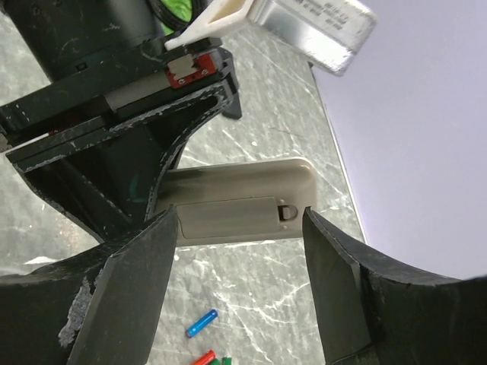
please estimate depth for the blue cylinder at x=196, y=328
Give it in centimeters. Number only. 34.3
